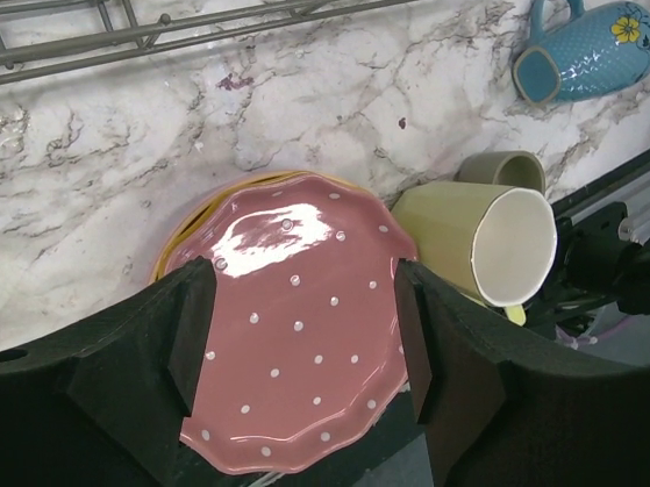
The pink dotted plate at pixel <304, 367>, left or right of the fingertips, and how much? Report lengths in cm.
Left by 0.8 centimeters

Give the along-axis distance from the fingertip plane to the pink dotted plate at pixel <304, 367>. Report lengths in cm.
Roughly 3.9 centimeters

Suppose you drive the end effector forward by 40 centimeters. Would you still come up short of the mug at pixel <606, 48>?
No

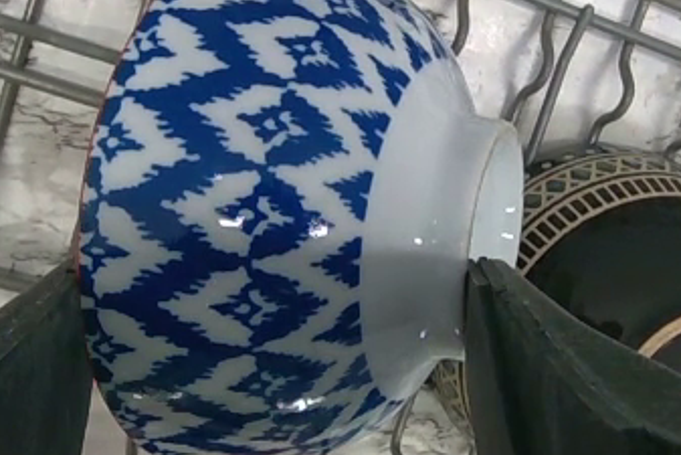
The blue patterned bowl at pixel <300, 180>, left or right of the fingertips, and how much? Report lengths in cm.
Right by 0.2 centimeters

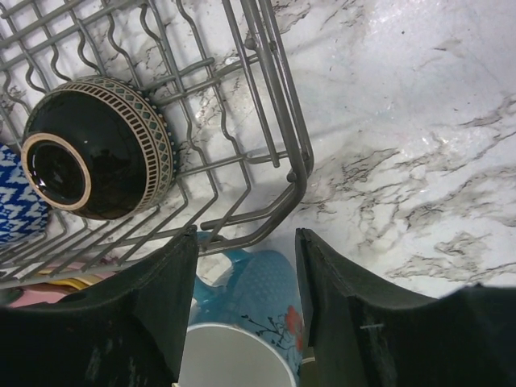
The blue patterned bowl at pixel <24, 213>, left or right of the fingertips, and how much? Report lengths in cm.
Left by 20.9 centimeters

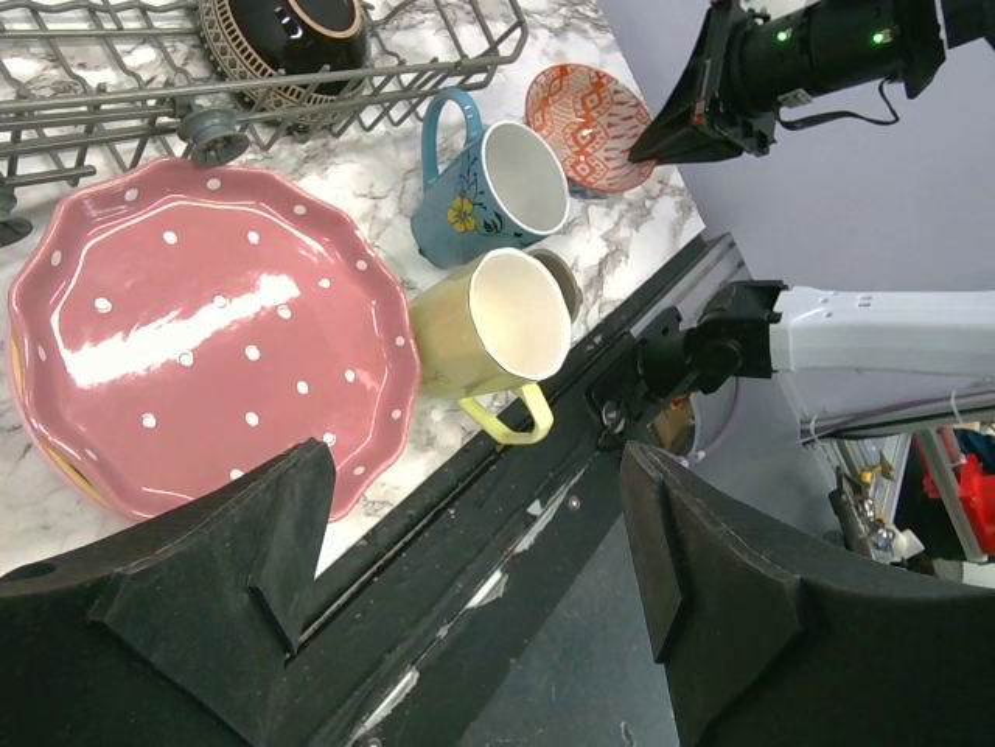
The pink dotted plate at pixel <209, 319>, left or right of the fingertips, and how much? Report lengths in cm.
Left by 14.2 centimeters

